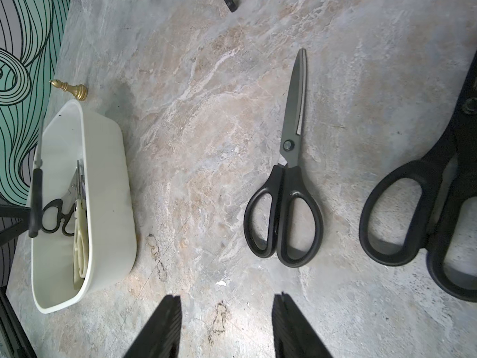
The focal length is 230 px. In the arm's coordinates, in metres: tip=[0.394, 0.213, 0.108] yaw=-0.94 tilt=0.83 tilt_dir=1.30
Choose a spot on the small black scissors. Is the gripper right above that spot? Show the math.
Small black scissors: at (69, 197)
Where the gripper would land: (296, 264)
Gap right in the image ~ -0.372 m
Gap up in the image ~ 0.056 m
Image right, in the arm's axes = (cos(yaw), sin(yaw)) = (cos(-0.94), sin(-0.94)) = (0.590, -0.808)
Image up, in the arm's axes = (-sin(yaw), cos(yaw)) = (0.808, 0.590)
Move = gap right * image right + gap up * image up = -0.372 * (0.590, -0.808) + 0.056 * (0.808, 0.590) = (-0.174, 0.334) m
New position = tip + move = (0.394, 0.213) + (-0.174, 0.334) = (0.220, 0.547) m
Distance to move = sqrt((-0.174)**2 + 0.334**2) = 0.377 m
Lined up (within 0.02 m)? 0.377 >= 0.02, so no
